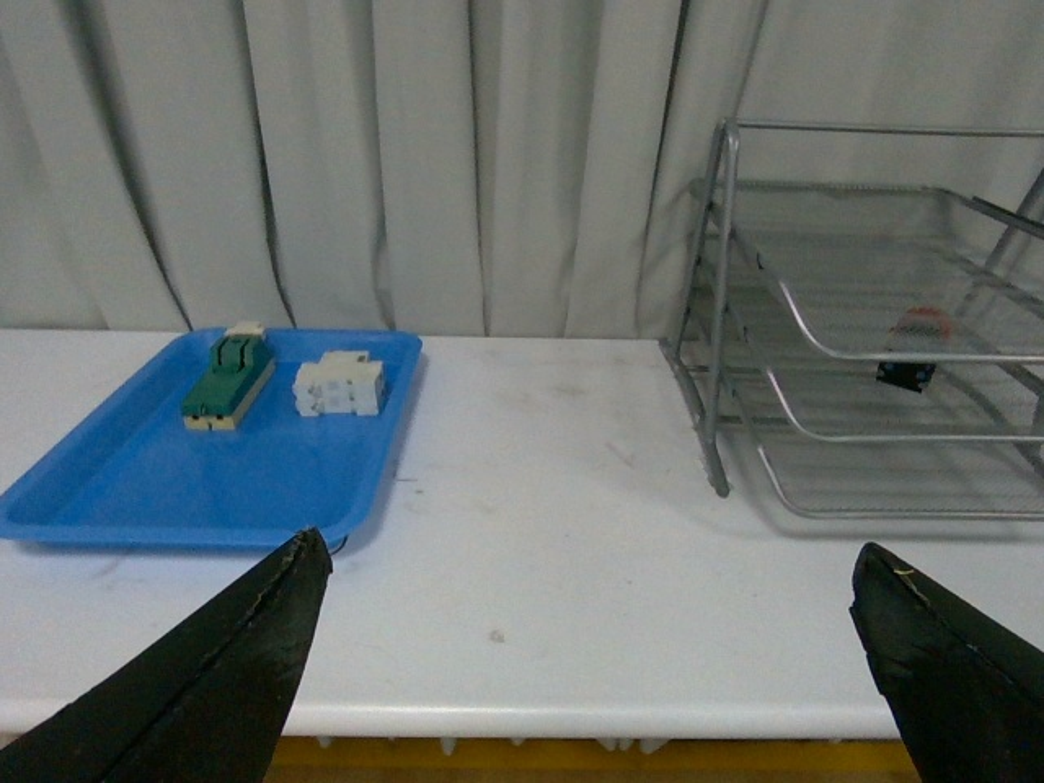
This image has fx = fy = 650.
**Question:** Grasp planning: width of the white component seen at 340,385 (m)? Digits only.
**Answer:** 0.08

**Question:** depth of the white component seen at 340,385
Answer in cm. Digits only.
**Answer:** 60

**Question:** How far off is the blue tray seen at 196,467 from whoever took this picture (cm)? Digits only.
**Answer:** 54

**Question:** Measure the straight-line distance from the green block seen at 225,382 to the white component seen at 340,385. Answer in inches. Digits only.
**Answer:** 4

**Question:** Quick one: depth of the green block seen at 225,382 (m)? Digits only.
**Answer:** 0.61

